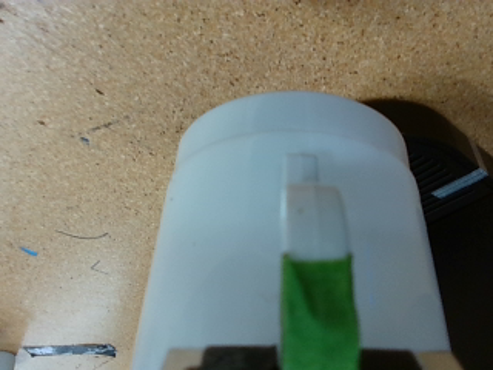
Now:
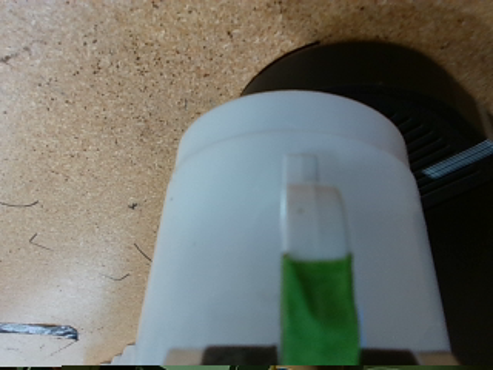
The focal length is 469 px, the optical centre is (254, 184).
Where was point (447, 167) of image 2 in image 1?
[450, 189]
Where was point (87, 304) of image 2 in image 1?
[130, 322]
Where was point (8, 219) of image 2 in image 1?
[77, 249]
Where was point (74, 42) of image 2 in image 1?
[165, 110]
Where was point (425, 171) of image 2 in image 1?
[434, 193]
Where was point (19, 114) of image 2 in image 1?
[108, 164]
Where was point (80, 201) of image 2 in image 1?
[144, 230]
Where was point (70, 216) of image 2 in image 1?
[132, 243]
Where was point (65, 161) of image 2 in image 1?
[138, 198]
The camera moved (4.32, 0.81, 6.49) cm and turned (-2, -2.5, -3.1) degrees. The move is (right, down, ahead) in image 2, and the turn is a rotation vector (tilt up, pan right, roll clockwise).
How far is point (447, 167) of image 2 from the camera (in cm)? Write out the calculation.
Same point in image 1: (450, 189)
Lens distortion: small
Corrected for the turn = (450, 189) rotated by (2, 2.5, 3.1) degrees = (474, 184)
Parallax in x = 474 - 447 = 27 px
Pixels from centre = 474 - 254 = 220 px
Depth = (focal length * move right - pixels from centre * move ahead) / parallax = (469 * 4.32 - 220 * 6.49) / 27 = (2026.08 - 1427.8) / 27 = 598.28 / 27 = 22.2 cm
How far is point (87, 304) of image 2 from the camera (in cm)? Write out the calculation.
Same point in image 1: (130, 322)
Lens distortion: small
Corrected for the turn = (130, 322) rotated by (2, 2.5, 3.1) degrees = (146, 297)
Parallax in x = 146 - 87 = 59 px
Pixels from centre = 146 - 254 = -108 px
Depth = (focal length * move right - pixels from centre * move ahead) / parallax = (469 * 4.32 - (-108) * 6.49) / 59 = (2026.08 - (-700.92)) / 59 = 2727 / 59 = 46.2 cm
